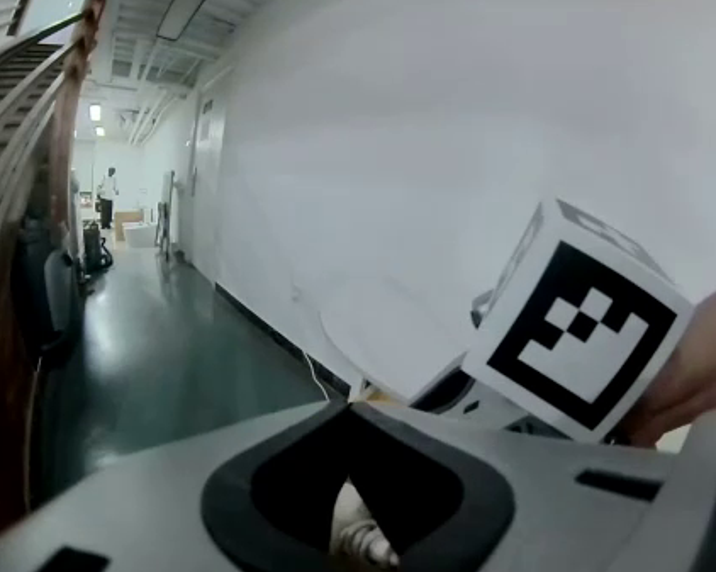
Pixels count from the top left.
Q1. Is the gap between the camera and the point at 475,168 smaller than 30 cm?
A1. No.

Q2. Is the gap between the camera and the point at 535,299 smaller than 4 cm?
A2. No.

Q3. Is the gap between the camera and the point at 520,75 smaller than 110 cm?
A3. Yes.

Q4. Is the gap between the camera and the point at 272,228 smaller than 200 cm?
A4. Yes.

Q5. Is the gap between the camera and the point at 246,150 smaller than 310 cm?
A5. Yes.

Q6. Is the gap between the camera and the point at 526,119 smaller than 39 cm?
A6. No.

